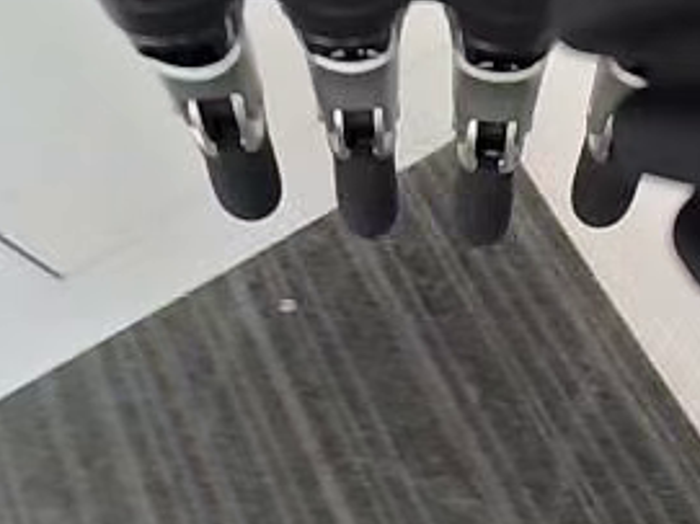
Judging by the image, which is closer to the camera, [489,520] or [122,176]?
[489,520]

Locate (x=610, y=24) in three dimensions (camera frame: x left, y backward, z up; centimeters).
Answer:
(-2.0, -6.2, 1.8)

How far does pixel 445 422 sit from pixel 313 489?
121 mm

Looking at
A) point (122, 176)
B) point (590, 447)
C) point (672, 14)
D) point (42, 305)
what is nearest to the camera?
point (672, 14)

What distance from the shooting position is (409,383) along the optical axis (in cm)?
65.5

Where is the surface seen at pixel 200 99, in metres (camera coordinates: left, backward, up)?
(0.022, -0.138, 0.024)

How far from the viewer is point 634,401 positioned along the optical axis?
579mm

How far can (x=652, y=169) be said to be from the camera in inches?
2.78

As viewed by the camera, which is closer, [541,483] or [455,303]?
[541,483]

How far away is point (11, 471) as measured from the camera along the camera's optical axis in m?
0.762

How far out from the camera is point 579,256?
64.9cm

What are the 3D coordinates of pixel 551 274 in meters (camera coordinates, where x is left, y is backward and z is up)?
(-0.166, -0.651, -0.009)

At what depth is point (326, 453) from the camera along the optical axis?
65.5 cm

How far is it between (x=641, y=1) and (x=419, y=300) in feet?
2.066

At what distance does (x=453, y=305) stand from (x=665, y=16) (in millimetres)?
620

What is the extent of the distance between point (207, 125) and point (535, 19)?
0.204 ft

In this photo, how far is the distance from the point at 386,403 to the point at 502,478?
4.65 inches

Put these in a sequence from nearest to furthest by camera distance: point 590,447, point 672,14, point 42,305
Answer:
1. point 672,14
2. point 590,447
3. point 42,305

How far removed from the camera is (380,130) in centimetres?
16.0

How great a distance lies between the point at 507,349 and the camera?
2.087 feet

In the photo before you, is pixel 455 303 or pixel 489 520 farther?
pixel 455 303

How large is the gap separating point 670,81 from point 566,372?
0.574m

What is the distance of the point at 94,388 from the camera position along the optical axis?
0.767 m
